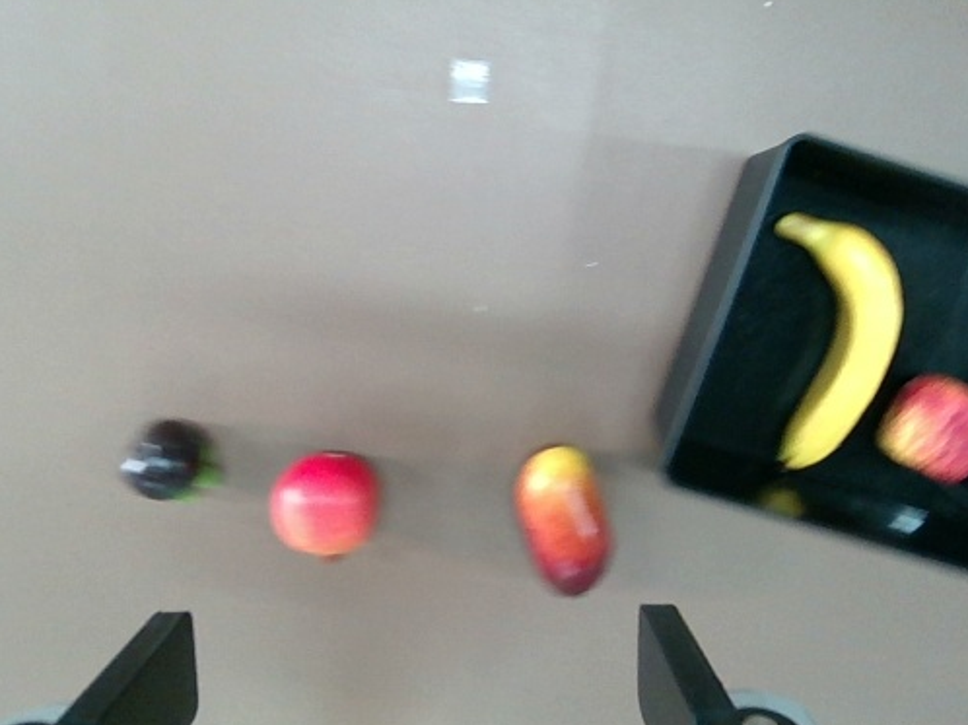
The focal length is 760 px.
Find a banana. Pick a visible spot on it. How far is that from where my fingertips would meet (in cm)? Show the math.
Where the fingertips would meet: at (421, 625), depth ≈ 16.4 cm
Banana: at (846, 339), depth ≈ 54.7 cm
Forward = object depth − fingertip depth = 54.7 − 16.4 = 38.3 cm
Right of the fingertips ≈ 28.6 cm
Down from the fingertips ≈ -6.3 cm
Straight-line distance = √(forward² + right² + down²) = √(38.3² + 28.6² + (-6.3)²) = 48.2 cm
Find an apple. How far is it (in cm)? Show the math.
Position in the image: (939, 430)
Edge pixels: (917, 471), (963, 383)
Apparent span = √((963 − 917)² + (471 − 383)²) = 99 px
Actual span ≈ 7.1 cm
Depth = focal length × actual span ÷ apparent span = 760 × 7.1 ÷ 99 = 54.5 cm
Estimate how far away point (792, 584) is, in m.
0.623
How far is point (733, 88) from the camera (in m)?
0.537
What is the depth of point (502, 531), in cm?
62.4
